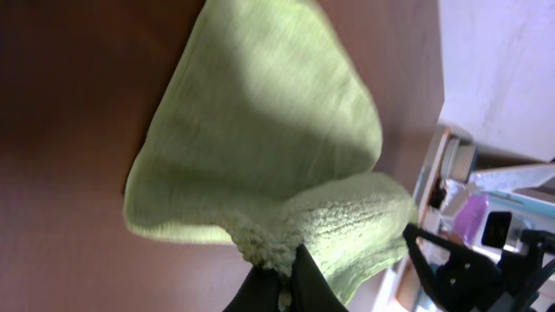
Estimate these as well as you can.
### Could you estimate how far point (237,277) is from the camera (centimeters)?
22.5

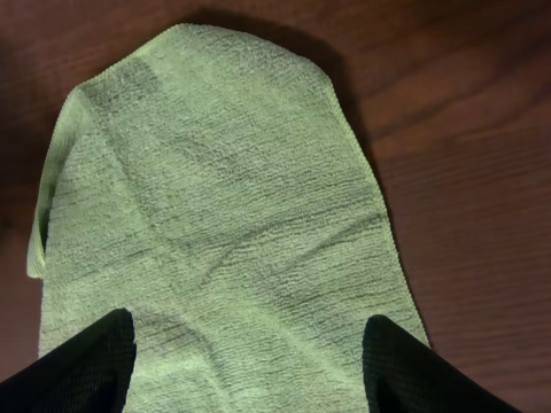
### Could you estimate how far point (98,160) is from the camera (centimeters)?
24.1

